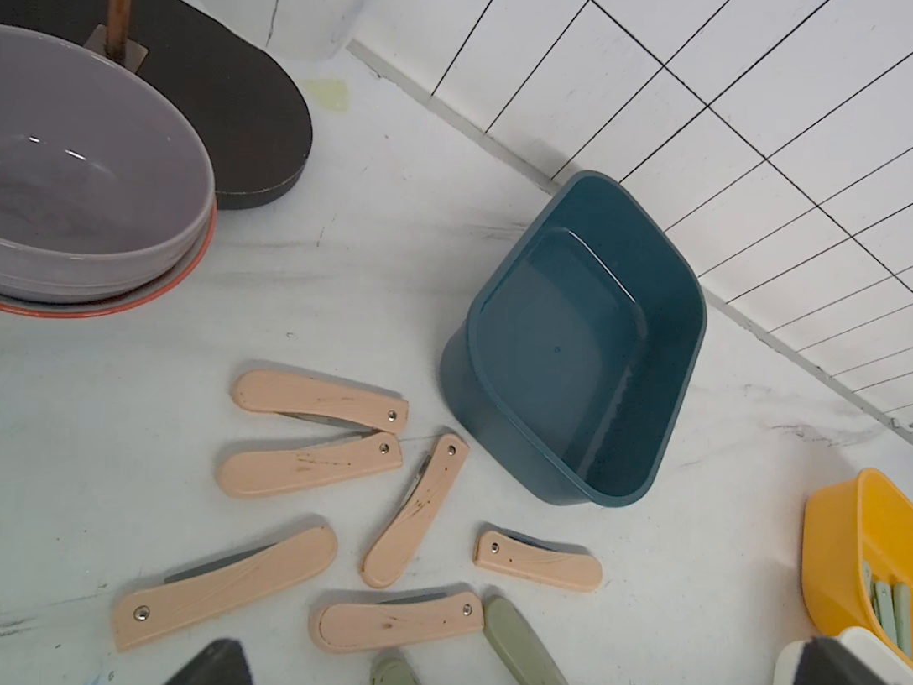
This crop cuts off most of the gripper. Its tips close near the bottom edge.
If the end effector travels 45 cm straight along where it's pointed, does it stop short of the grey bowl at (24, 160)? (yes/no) No
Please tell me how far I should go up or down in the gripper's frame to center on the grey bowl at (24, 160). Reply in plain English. In the gripper's frame, the vertical correction needed to align with the grey bowl at (24, 160) is 4.3 cm up.
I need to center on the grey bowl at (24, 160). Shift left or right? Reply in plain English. With respect to the fingers, the grey bowl at (24, 160) is located on the left.
